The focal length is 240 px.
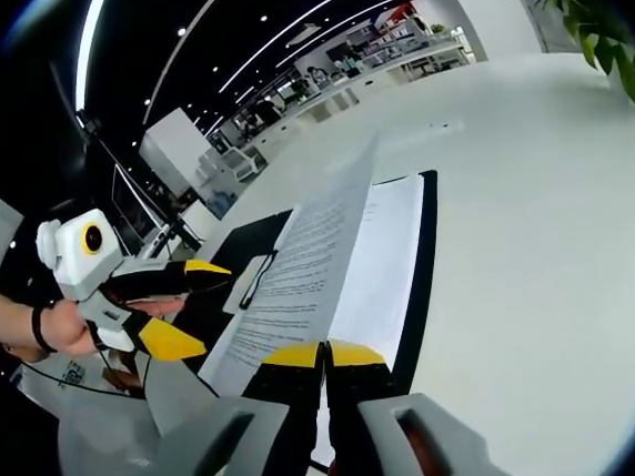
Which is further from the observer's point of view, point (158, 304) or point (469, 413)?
point (158, 304)

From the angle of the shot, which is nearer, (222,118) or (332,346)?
(332,346)

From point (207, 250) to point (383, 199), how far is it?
51.9 cm

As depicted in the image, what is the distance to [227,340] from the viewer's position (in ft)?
0.826

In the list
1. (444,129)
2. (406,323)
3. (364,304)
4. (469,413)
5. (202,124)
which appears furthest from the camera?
(202,124)

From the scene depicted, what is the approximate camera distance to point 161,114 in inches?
141.44

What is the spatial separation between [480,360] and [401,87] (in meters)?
0.943

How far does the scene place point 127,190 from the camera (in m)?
0.497

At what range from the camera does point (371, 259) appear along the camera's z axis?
213 mm

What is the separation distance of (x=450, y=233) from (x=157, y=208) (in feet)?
2.349

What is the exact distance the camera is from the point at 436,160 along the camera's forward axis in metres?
0.272

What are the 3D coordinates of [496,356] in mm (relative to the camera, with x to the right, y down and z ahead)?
(108, 71, 96)

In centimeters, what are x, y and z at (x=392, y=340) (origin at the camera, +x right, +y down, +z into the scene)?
(5.1, 6.9, 14.3)

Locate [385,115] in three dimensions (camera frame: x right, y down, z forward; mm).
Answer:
(179, -323, 541)

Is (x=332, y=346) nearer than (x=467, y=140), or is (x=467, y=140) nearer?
(x=332, y=346)

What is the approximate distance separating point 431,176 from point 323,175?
251 millimetres

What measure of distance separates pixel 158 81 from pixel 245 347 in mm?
4149

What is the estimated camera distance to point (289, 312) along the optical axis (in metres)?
0.224

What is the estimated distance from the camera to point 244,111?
4.820 meters

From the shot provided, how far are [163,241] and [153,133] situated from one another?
14.523ft

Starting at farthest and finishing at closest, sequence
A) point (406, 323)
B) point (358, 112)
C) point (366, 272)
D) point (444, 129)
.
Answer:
point (358, 112) → point (444, 129) → point (366, 272) → point (406, 323)

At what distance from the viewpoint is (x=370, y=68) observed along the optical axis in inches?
99.52

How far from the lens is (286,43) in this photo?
4275mm
